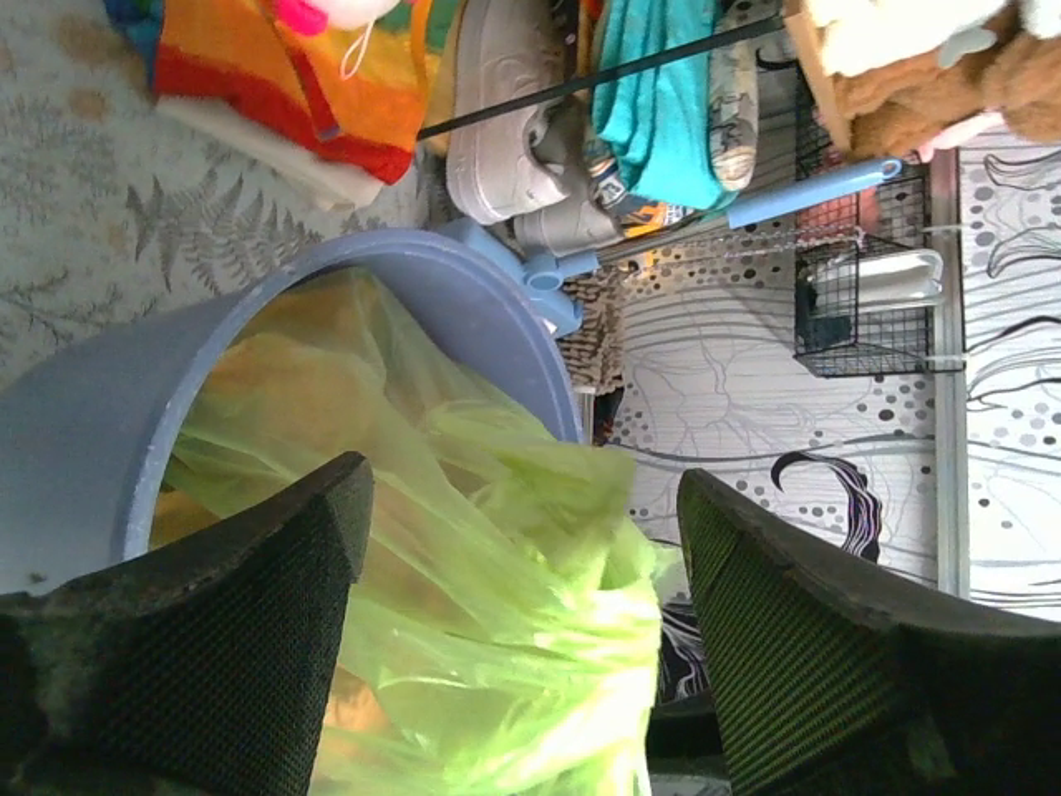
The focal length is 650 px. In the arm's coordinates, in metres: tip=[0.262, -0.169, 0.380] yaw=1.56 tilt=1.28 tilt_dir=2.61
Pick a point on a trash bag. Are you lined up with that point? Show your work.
Trash bag: pixel (499, 655)
Going straight down, the gripper lands at: (210, 462)
Gap right in the picture ~ 0.017 m
Gap up in the picture ~ -0.048 m
Picture right, in the arm's axes = (cos(yaw), sin(yaw)) = (cos(1.56), sin(1.56)) = (0.011, 1.000)
Picture up, in the arm's axes = (-sin(yaw), cos(yaw)) = (-1.000, 0.011)
Move = gap right * picture right + gap up * picture up = 0.017 * (0.011, 1.000) + (-0.048) * (-1.000, 0.011) = (0.048, 0.016) m
Target = tip + move = (0.262, -0.169) + (0.048, 0.016) = (0.310, -0.153) m
Distance to move = sqrt(0.048**2 + 0.016**2) = 0.051 m
Lined up (within 0.02 m)? 0.051 >= 0.02, so no
